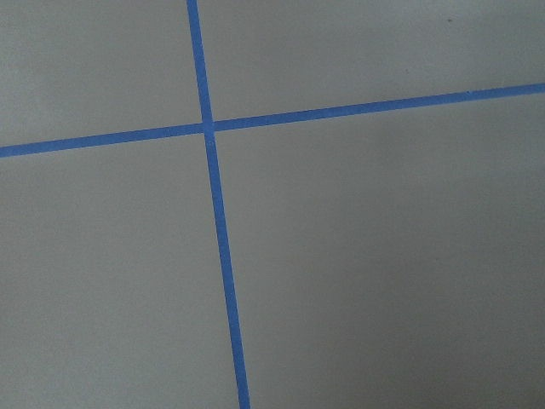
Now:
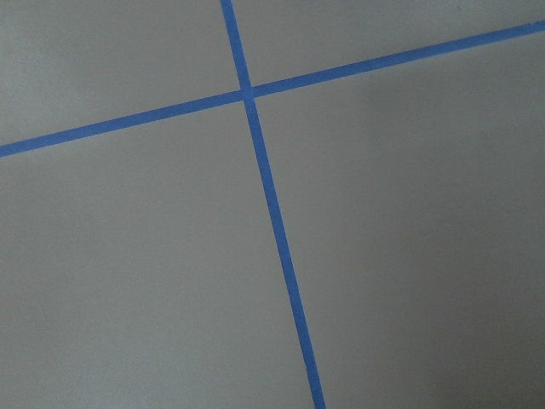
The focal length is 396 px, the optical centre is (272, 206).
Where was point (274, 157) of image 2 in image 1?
[227, 188]
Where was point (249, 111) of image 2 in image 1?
[208, 142]
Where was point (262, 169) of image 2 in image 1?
[215, 198]
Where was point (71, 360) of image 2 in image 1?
[8, 366]
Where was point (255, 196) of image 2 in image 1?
[206, 222]
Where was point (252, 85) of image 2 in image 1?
[213, 120]
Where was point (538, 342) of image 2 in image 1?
[457, 384]
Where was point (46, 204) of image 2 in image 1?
[3, 211]
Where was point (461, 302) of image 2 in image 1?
[388, 339]
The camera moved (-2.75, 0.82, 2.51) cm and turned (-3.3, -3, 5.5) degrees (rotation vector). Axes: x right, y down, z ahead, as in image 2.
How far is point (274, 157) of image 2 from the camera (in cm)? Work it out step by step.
Match in image 1: (227, 188)
Lens distortion: small
With the camera's turn undone = (227, 188) rotated by (3.3, 3, -5.5) degrees = (245, 169)
Parallax in x = 245 − 274 = -29 px
Pixels from centre = 245 − 272 = -27 px
Depth = (focal length × move right − pixels from centre × move ahead) / parallax = (396 × (-2.75) − (-27) × 2.51) / (-29) = (-1089 − (-67.77)) / (-29) = -1021.23 / (-29) = 35.2 cm
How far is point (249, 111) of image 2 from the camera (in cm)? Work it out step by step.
Match in image 1: (208, 142)
Lens distortion: small
With the camera's turn undone = (208, 142) rotated by (3.3, 3, -5.5) degrees = (222, 124)
Parallax in x = 222 − 249 = -27 px
Pixels from centre = 222 − 272 = -50 px
Depth = (focal length × move right − pixels from centre × move ahead) / parallax = (396 × (-2.75) − (-50) × 2.51) / (-27) = (-1089 − (-125.5)) / (-27) = -963.5 / (-27) = 35.7 cm
